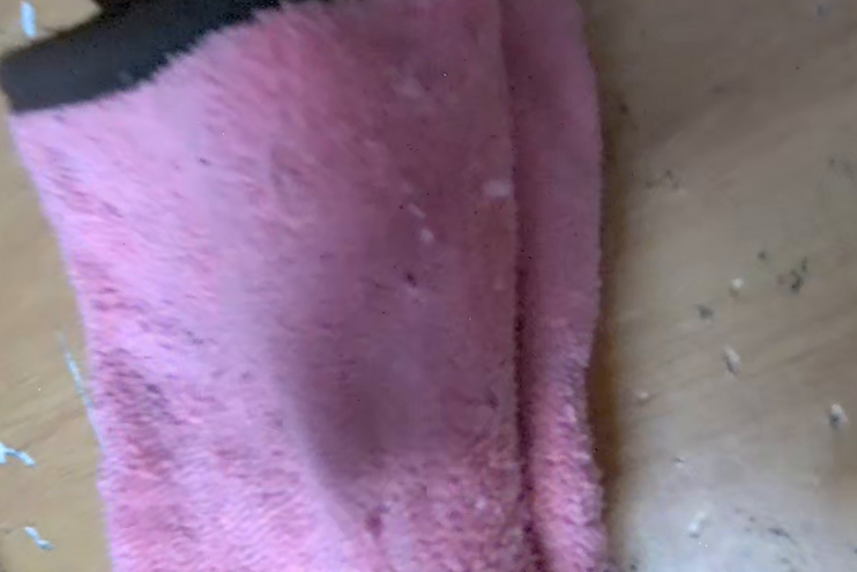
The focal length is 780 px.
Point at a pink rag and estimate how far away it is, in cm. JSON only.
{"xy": [319, 177], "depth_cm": 10.9}
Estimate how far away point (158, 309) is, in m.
0.13
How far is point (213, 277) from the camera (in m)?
0.12
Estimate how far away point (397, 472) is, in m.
0.12
